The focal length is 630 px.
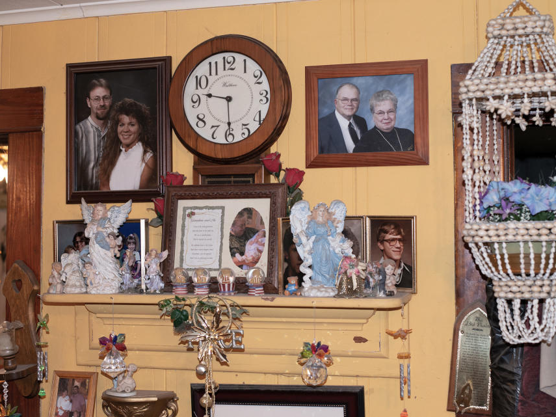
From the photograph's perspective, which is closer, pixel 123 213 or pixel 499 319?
pixel 499 319

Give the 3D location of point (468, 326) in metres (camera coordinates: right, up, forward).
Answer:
(0.66, -0.41, 2.16)

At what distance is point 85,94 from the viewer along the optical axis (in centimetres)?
255

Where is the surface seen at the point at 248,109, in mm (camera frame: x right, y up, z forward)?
(-112, 370, 2357)

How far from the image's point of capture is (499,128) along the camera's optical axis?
7.17 ft

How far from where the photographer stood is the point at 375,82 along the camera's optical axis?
2285 millimetres

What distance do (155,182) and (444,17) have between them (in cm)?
124

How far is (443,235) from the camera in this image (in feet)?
7.31

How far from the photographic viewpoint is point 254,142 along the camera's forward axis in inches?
91.7

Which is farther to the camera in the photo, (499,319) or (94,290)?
(94,290)

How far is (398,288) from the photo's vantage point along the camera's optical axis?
224 centimetres

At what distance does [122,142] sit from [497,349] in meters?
1.58

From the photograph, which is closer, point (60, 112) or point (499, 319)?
point (499, 319)

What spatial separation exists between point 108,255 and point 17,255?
0.54m

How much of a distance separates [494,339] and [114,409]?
1340mm

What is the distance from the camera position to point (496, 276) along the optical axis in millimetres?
1877

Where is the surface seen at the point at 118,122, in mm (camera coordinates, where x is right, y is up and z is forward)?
(-631, 340, 2504)

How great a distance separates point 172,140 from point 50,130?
0.54 m

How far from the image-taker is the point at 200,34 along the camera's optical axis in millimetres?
2463

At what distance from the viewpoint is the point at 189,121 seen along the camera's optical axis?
2.40 metres

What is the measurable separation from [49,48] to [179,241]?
103 centimetres
